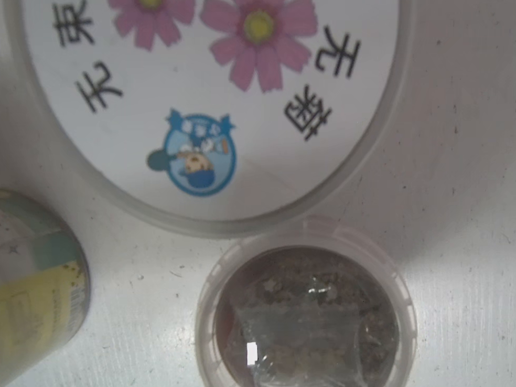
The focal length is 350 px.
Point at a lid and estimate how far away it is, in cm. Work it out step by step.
Location: (206, 28)
Endpoints: (27, 69), (401, 69)
Size in the image = 401 - 27 = 374 px
Physical size: about 7.6 cm
Depth = focal length * physical size / size in the image = 350 * 7.6 / 374 = 7.1 cm
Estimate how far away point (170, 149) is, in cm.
7.4
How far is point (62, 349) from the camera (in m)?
0.179
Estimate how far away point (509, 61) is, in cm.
14.6
